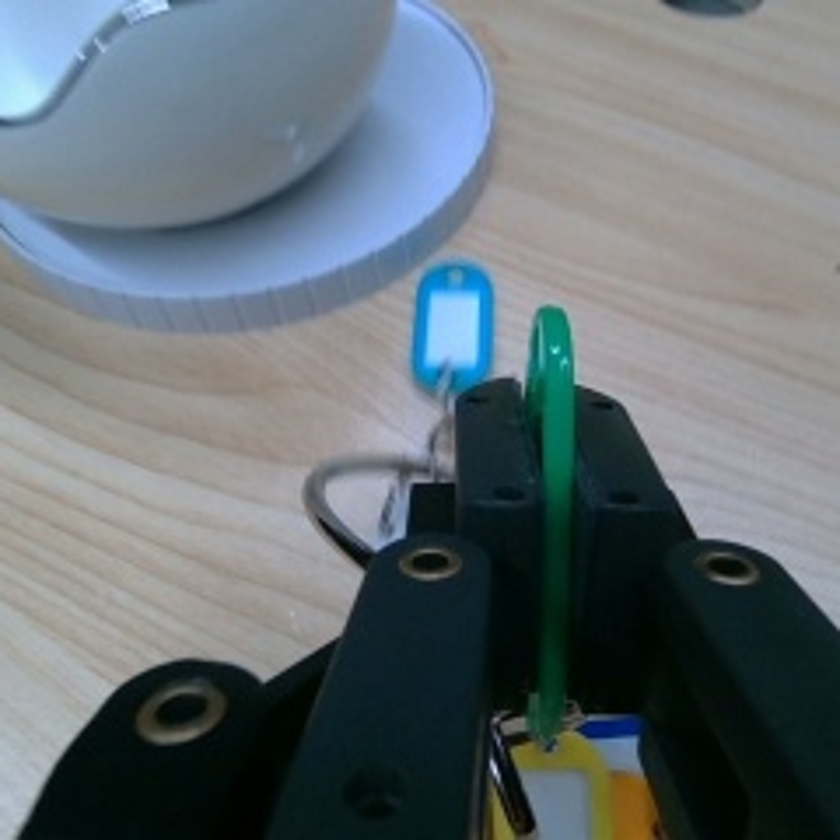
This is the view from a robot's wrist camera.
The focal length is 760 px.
**Question:** Without touching the camera, which way should the yellow tag at (x=554, y=789) be moved sideways so that it's centred horizontally in the frame?
**Answer:** left

**Question:** On screen, must the blue key tag at (x=453, y=330) move down or up to reach the yellow tag at (x=554, y=789)?
**Answer:** down

**Question:** Would the blue key tag at (x=453, y=330) be too wide for fingers opened to 3.5 centimetres?
**Answer:** no

